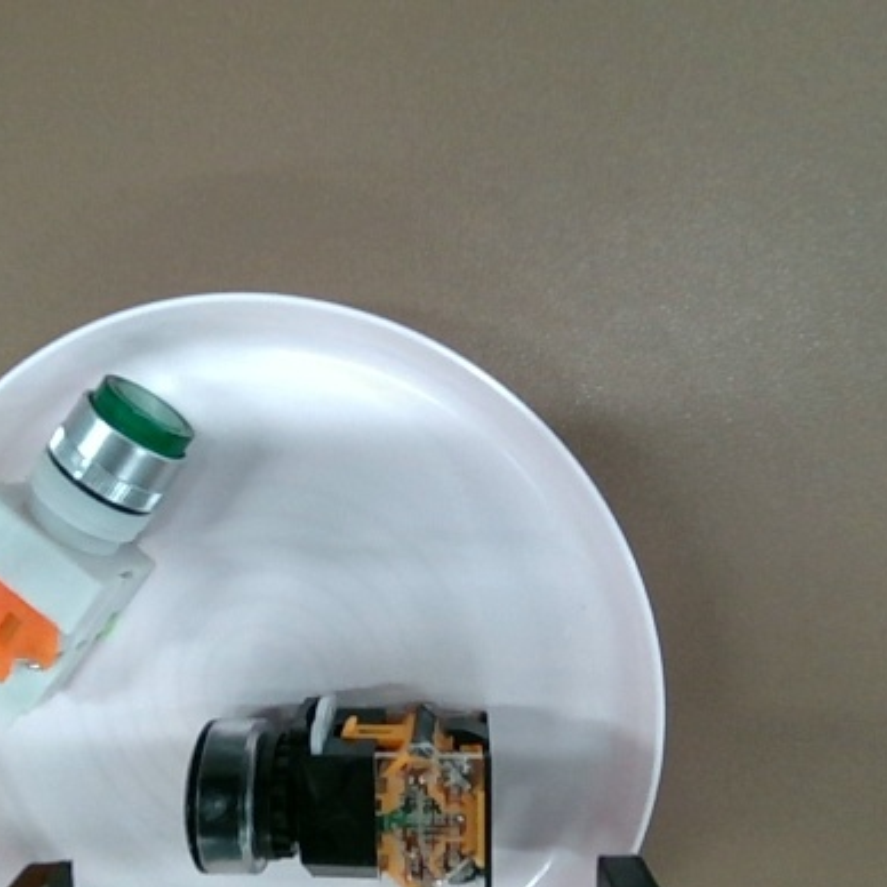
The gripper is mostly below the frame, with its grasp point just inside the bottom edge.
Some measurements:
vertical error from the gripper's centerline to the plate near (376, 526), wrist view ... up 60 millimeters
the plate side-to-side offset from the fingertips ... right 7 millimeters
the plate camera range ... 207 millimeters
